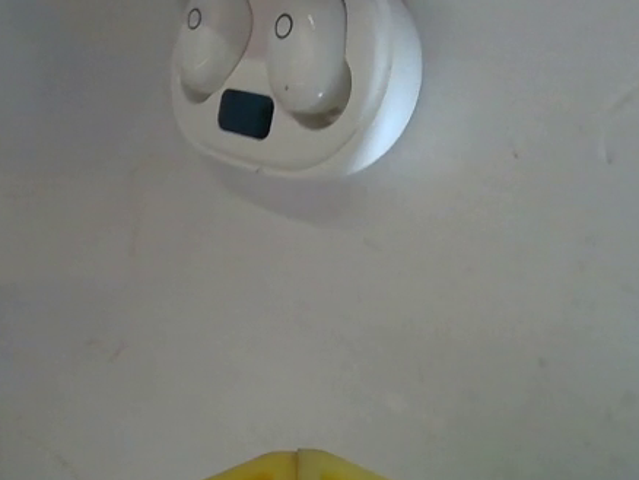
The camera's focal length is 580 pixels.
Question: Along the viewing direction, how far away is the open white case at column 388, row 88?
Answer: roughly 9.9 cm

Question: What's the z-distance of the spot at pixel column 520, row 13 from the camera?
Answer: roughly 9.9 cm

Question: In three-dimensional space, how far apart are the spot at pixel column 404, row 299 and the open white case at column 388, row 88?
Answer: roughly 4.0 cm

Question: The spot at pixel column 12, row 275 and the spot at pixel column 146, row 232: which is further from the camera?
Answer: the spot at pixel column 12, row 275

Question: Could you tell me how far apart the spot at pixel column 76, row 203 and the spot at pixel column 288, row 305 really are?
Answer: roughly 10.0 cm

